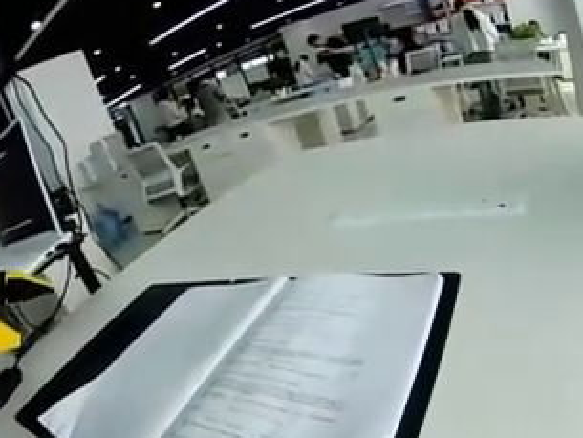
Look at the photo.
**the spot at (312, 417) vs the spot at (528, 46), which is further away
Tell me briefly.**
I think the spot at (528, 46).

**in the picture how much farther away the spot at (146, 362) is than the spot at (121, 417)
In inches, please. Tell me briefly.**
Approximately 3.5 inches.

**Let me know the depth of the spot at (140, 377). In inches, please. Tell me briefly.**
Depth: 15.4 inches.

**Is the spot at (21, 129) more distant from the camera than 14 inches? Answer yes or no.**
yes

